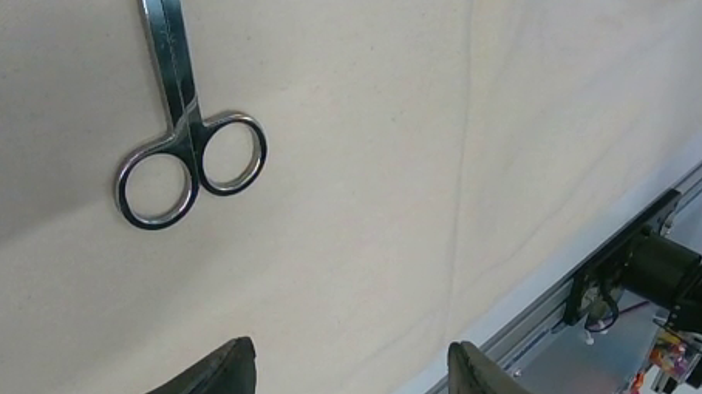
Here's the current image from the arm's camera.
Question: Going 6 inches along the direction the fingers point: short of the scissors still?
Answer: no

